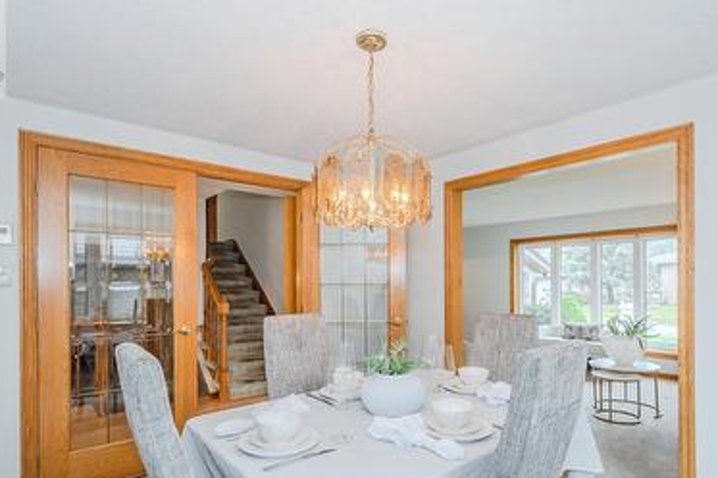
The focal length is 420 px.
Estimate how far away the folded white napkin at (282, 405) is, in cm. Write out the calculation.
Edge pixels: (255, 409), (311, 407)
Actual size ≈ 23.3 cm
Size in the image = √((311 - 255)² + (409 - 407)²) = 56 px
Depth = focal length · actual size / size in the image = 420 · 23.3 / 56 = 174.8 cm
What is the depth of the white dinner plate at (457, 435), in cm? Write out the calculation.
Edge pixels: (430, 432), (495, 429)
Actual size ≈ 22.6 cm
Size in the image = √((495 - 430)² + (432 - 429)²) = 65 px
Depth = focal length · actual size / size in the image = 420 · 22.6 / 65 = 146.0 cm
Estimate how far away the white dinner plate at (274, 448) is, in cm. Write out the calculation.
Edge pixels: (237, 445), (320, 441)
Actual size ≈ 26.6 cm
Size in the image = √((320 - 237)² + (445 - 441)²) = 83 px
Depth = focal length · actual size / size in the image = 420 · 26.6 / 83 = 134.6 cm
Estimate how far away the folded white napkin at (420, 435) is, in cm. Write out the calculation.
Edge pixels: (368, 425), (465, 452)
Actual size ≈ 33.2 cm
Size in the image = √((465 - 368)² + (452 - 425)²) = 101 px
Depth = focal length · actual size / size in the image = 420 · 33.2 / 101 = 138.1 cm
